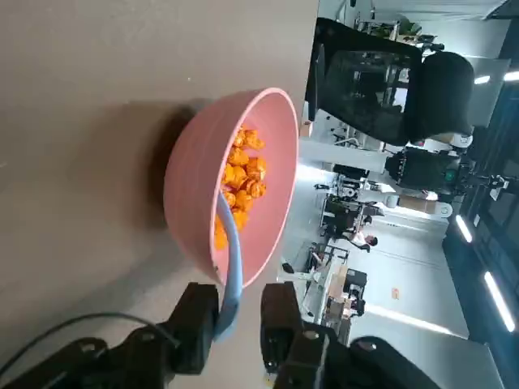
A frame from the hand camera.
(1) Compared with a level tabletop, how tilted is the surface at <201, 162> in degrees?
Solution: 71
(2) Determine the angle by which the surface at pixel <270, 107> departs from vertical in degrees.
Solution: 21
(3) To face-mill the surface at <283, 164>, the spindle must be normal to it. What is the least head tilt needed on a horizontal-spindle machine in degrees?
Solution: 12
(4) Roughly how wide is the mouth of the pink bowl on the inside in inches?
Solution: 5.1
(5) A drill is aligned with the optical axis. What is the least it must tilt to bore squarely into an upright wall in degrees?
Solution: 19
